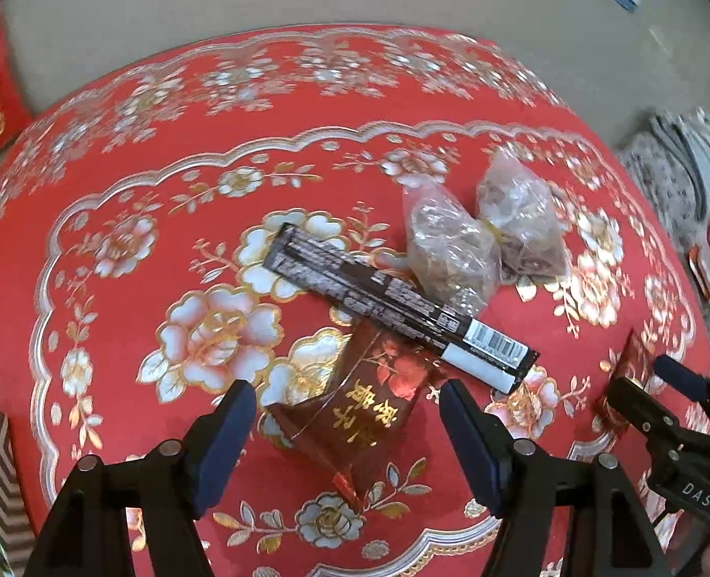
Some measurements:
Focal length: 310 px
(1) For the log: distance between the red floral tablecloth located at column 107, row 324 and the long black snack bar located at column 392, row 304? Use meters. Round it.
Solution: 0.15 m.
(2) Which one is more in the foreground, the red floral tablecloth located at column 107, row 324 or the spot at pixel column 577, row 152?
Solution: The red floral tablecloth located at column 107, row 324.
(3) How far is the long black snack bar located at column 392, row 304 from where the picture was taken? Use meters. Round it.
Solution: 0.14 m.
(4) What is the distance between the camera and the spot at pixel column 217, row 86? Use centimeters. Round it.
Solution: 24 cm.
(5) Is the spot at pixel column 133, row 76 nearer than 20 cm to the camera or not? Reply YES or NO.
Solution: NO.
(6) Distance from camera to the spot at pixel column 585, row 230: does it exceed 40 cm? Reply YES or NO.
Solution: NO.
